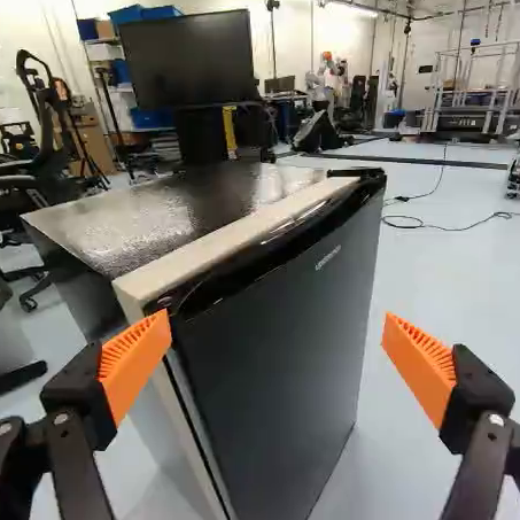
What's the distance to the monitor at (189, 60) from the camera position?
3448mm.
